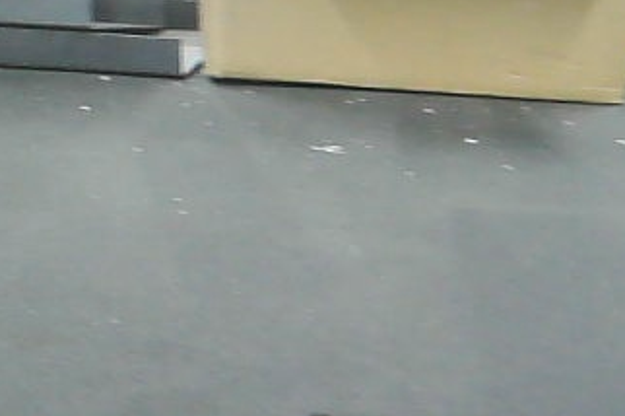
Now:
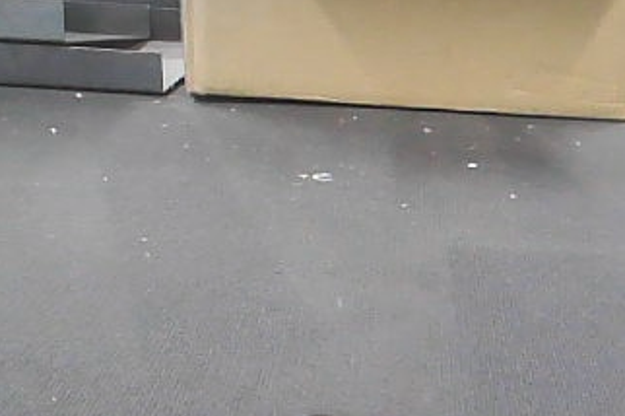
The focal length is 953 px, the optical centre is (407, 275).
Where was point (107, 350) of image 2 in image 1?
[154, 288]
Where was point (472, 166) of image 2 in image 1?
[472, 142]
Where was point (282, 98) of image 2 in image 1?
[294, 81]
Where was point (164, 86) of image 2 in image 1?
[183, 70]
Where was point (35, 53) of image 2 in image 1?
[64, 39]
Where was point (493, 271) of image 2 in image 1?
[491, 230]
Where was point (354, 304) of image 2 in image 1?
[367, 255]
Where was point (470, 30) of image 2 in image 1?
[470, 18]
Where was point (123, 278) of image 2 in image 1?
[161, 232]
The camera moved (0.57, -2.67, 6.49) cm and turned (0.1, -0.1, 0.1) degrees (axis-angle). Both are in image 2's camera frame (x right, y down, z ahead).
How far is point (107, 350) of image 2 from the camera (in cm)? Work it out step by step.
Same point in image 1: (154, 288)
Lens distortion: small
Corrected for the turn = (154, 288) rotated by (-0.1, 0.1, -0.1) degrees = (156, 290)
Parallax in y = 290 - 350 = -60 px
Pixels from centre = 290 - 275 = 15 px
Depth = (focal length * move down - pixels from centre * move ahead) / parallax = (953 * (-2.67) - 15 * 6.49) / (-60) = (-2544.51 - 97.35) / (-60) = -2641.86 / (-60) = 44.0 cm
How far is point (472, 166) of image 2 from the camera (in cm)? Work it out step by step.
Same point in image 1: (472, 142)
Lens distortion: small
Corrected for the turn = (472, 142) rotated by (-0.1, 0.1, -0.1) degrees = (473, 144)
Parallax in y = 144 - 166 = -22 px
Pixels from centre = 144 - 275 = -131 px
Depth = (focal length * move down - pixels from centre * move ahead) / parallax = (953 * (-2.67) - (-131) * 6.49) / (-22) = (-2544.51 - (-850.19)) / (-22) = -1694.32 / (-22) = 77.0 cm
